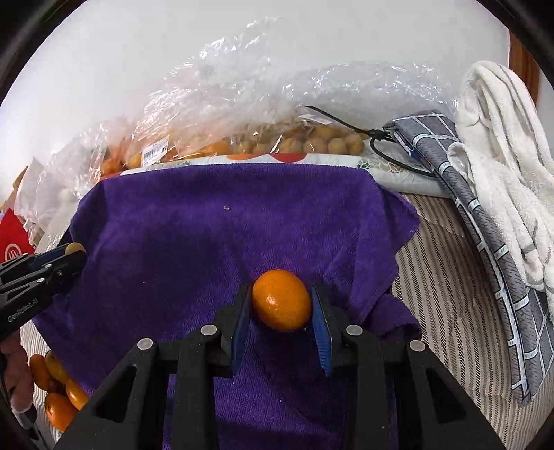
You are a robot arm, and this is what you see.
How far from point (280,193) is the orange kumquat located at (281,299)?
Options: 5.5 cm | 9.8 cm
9.8 cm
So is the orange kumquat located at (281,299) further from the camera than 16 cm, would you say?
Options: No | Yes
No
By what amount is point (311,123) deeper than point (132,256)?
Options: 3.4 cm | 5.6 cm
5.6 cm
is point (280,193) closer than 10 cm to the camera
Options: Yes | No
No
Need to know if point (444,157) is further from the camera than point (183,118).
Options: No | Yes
No
